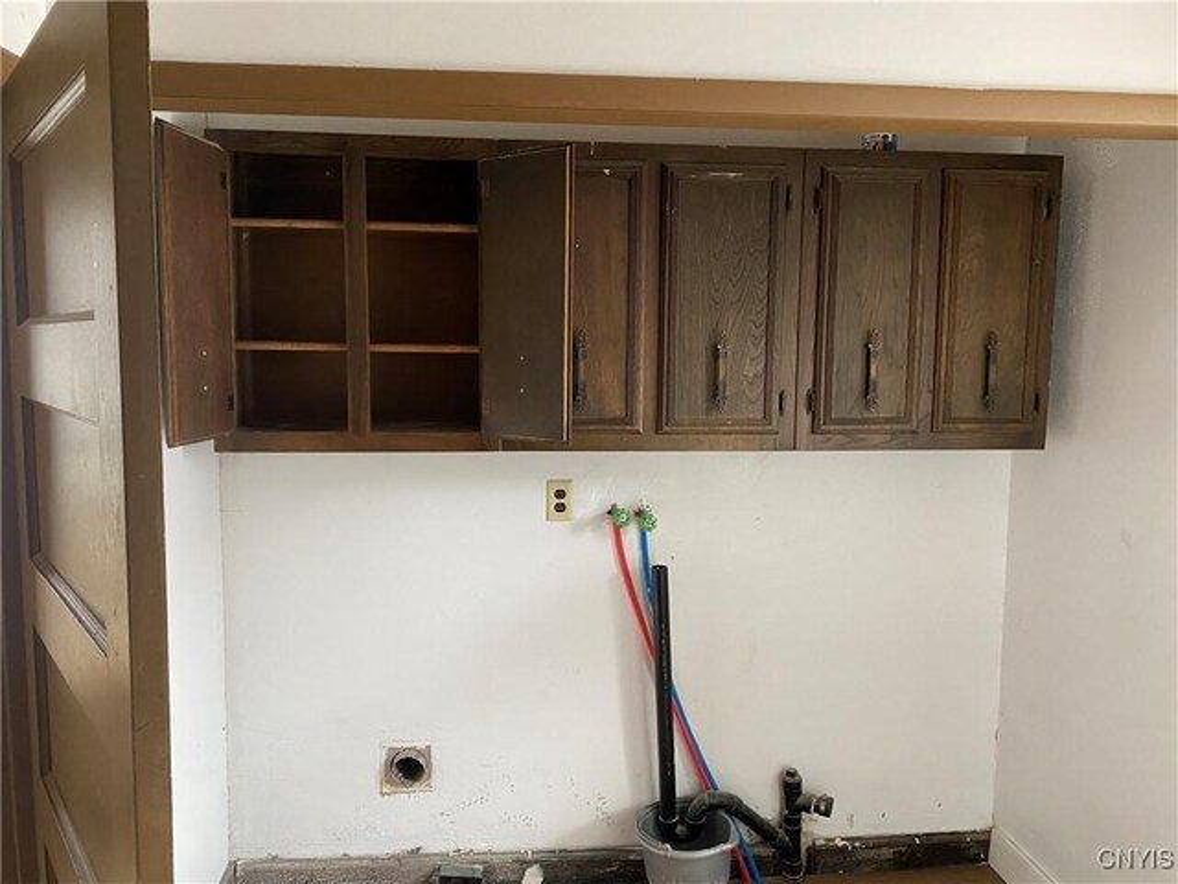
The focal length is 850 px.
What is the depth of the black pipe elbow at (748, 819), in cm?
228.5
